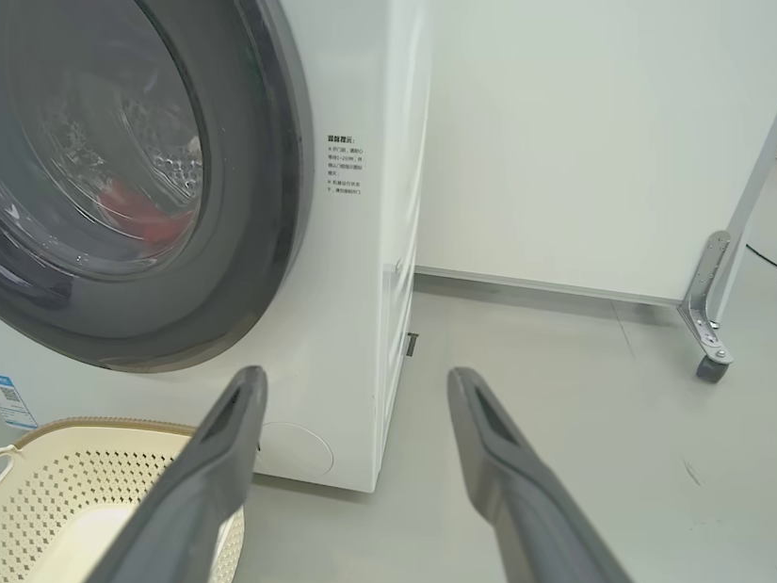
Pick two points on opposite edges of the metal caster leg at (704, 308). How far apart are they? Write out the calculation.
Physical span: about 23.5 cm
Opposite edges: (704, 252), (706, 380)
Apparent span = sqrt((706 - 704)^2 + (380 - 252)^2) = 128 px
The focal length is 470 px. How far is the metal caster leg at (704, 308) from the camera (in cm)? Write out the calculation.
Distance = focal length * physical span / apparent span = 470 * 23.5 / 128 = 86.3 cm
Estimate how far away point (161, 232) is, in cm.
51.5
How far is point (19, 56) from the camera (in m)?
0.428
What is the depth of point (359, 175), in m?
0.359
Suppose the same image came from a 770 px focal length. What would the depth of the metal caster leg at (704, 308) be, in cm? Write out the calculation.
Distance = focal length * physical span / apparent span = 770 * 23.5 / 128 = 141.4 cm
